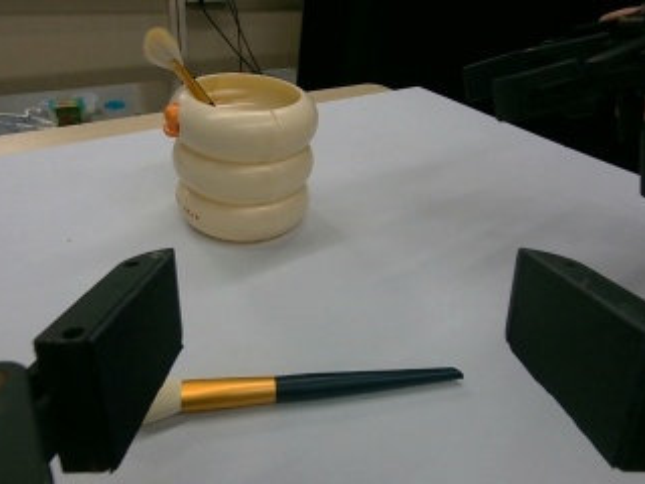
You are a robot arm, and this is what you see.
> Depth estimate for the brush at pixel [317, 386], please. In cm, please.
22.2 cm
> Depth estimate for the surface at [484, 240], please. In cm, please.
36.6 cm
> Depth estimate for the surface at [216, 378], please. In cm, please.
22.7 cm
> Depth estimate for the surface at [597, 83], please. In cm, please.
22.3 cm
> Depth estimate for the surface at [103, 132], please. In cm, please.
49.3 cm
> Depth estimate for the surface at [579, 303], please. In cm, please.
7.9 cm
